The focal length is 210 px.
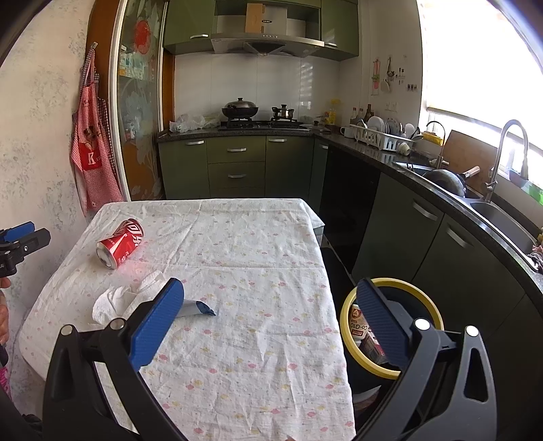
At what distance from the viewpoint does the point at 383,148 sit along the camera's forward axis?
1.106 m

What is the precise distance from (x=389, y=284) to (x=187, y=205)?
1.745ft

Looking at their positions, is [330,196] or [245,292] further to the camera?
[330,196]

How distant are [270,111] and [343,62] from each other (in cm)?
98.4

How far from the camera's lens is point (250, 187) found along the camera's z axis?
1.723m

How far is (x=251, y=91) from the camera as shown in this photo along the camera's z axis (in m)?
1.752

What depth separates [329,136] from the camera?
1393mm

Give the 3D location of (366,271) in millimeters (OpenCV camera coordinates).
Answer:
(523, 264, 1015)

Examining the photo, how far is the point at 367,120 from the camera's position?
144.8 centimetres

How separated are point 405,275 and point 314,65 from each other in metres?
2.087

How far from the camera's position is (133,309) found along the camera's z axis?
0.237 meters

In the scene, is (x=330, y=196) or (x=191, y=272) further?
(x=330, y=196)

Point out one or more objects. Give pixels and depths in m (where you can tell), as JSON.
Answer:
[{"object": "green cabinets", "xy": [400, 231], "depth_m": 0.748}, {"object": "yellow-rimmed bin", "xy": [343, 305]}, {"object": "small blue-tipped wrapper", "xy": [197, 308], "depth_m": 0.260}]

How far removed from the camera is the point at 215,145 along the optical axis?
1.503m

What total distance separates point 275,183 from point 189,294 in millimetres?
1513

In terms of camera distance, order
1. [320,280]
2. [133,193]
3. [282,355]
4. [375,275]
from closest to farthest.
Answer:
[282,355] < [320,280] < [375,275] < [133,193]

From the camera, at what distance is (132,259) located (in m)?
0.361

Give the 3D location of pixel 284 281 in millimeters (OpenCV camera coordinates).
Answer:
(25, 98, 343)
